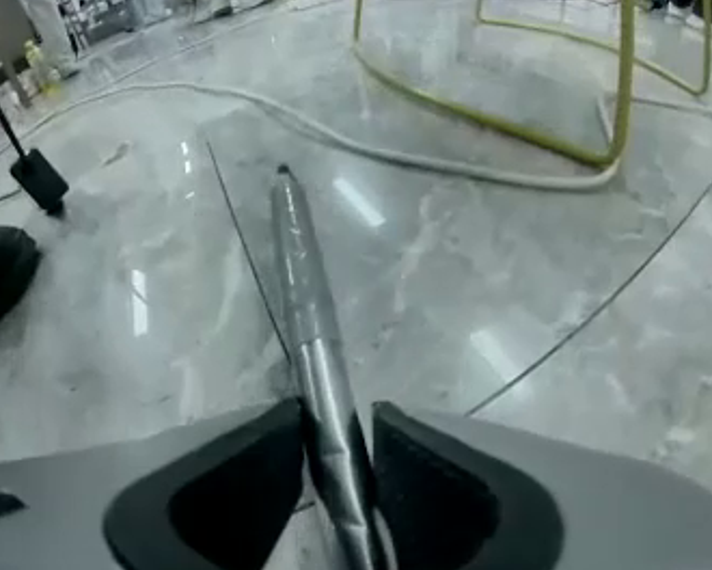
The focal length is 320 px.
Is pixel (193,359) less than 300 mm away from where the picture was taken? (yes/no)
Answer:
yes
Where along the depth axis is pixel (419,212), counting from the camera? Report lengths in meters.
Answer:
0.218 m
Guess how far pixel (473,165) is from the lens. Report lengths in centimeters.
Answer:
23.9 cm
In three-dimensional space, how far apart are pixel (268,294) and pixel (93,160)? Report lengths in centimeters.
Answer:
37.8 cm
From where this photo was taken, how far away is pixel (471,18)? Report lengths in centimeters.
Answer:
58.3 cm
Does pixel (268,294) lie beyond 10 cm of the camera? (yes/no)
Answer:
yes
